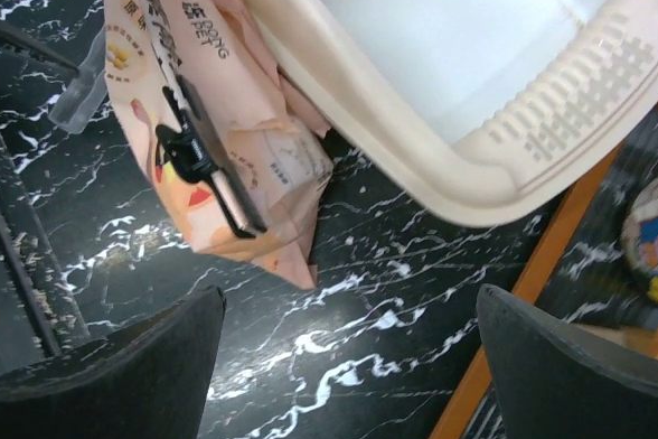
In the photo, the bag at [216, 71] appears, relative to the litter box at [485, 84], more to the left.
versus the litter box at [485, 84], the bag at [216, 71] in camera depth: closer
